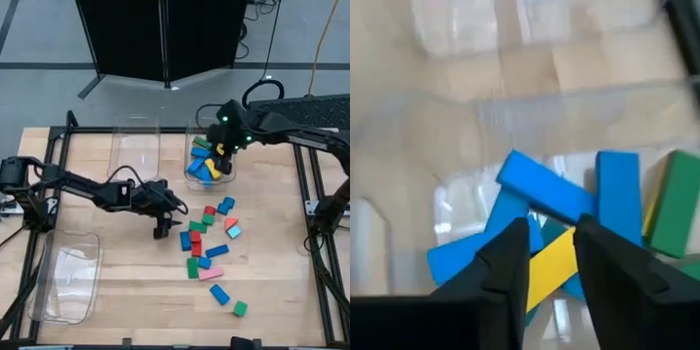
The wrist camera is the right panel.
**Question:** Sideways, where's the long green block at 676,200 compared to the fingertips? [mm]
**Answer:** Probably 98 millimetres right.

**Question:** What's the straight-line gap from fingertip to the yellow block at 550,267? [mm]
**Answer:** My estimate: 106 millimetres.

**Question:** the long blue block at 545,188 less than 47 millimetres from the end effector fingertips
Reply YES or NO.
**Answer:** NO

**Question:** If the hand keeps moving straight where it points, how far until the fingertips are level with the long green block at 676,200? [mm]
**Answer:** It's 106 millimetres.

